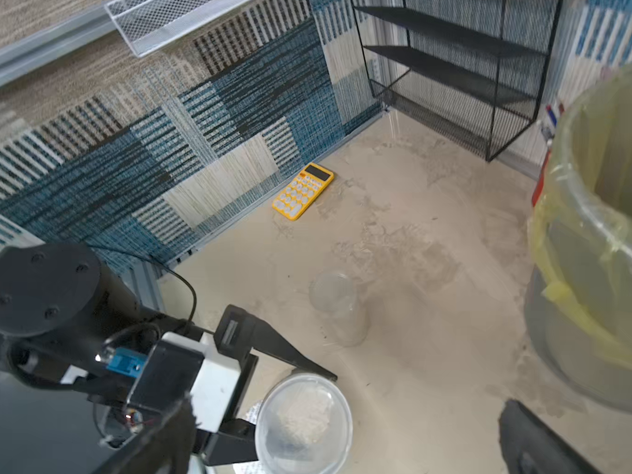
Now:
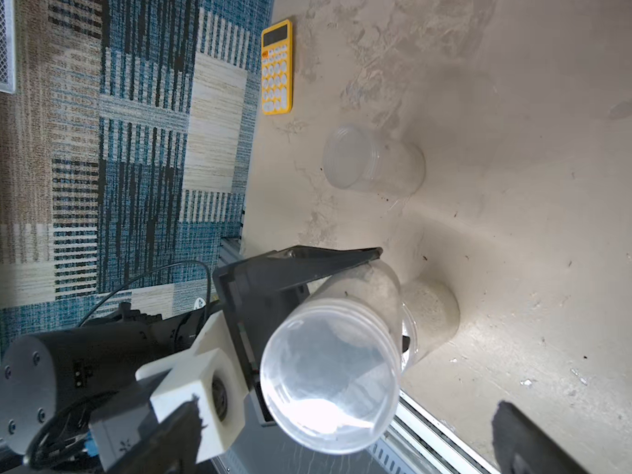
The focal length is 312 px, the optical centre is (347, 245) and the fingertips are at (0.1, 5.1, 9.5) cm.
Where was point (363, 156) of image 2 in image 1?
[338, 298]
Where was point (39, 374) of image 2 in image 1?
[75, 282]
